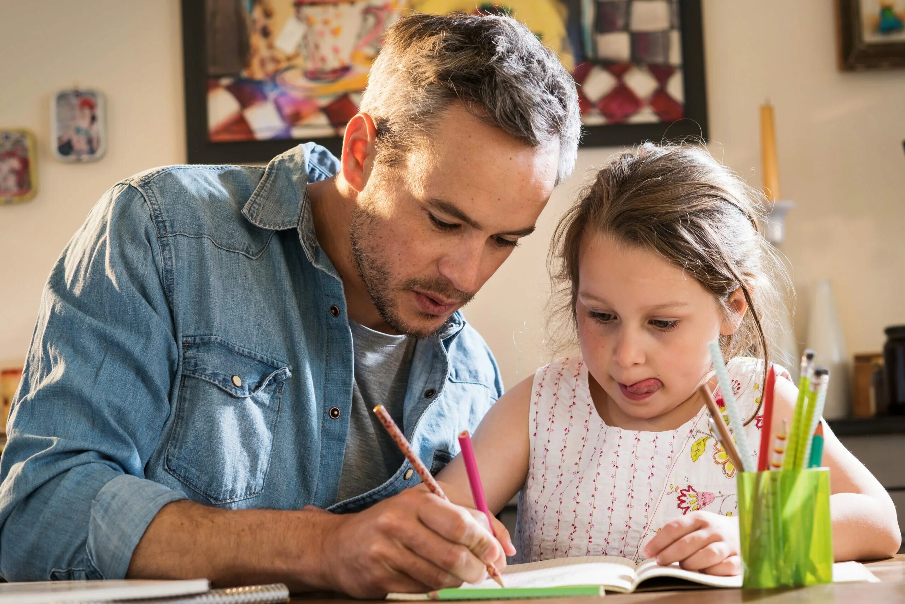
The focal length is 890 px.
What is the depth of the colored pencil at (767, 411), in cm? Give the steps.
Edges: (770, 366), (763, 470)
True size across the line of sight ~ 9.2 cm
Apparent size = sqrt((770 - 763)**2 + (470 - 366)**2) = 104 px
Distance = focal length * true size / apparent size = 890 * 9.2 / 104 = 78.7 cm
